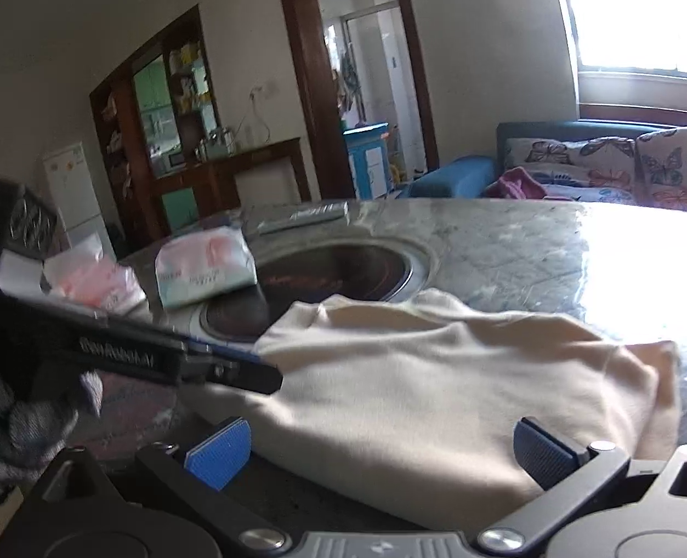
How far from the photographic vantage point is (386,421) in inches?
7.43

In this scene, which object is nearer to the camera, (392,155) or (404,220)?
(404,220)

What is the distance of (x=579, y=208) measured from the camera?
0.515 metres

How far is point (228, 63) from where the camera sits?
2.536 meters

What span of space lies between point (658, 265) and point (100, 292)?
2.094ft

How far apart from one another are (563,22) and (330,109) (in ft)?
5.010

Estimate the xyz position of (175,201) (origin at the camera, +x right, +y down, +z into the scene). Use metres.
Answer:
(-1.784, -0.841, 4.008)

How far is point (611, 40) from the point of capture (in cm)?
181.4

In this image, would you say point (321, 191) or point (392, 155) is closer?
point (321, 191)

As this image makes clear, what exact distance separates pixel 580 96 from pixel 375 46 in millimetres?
2440

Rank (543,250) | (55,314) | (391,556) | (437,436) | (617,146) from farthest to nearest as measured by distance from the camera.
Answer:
(617,146) → (543,250) → (437,436) → (55,314) → (391,556)

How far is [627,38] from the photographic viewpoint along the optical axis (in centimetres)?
173.8

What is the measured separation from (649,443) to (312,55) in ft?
8.684

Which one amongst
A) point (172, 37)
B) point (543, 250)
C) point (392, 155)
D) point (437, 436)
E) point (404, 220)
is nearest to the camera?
point (437, 436)

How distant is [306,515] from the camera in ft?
0.567

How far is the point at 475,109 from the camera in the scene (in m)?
1.879

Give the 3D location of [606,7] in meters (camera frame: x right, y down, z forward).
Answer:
(1.552, -1.779, 1.722)

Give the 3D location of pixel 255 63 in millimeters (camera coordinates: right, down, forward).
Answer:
(-618, -1459, 2434)

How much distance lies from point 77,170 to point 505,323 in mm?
4316

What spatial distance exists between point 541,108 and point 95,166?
14.446 feet

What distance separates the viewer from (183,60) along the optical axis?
9.086 ft

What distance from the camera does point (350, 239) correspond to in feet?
1.840

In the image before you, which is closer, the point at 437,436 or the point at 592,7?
the point at 437,436
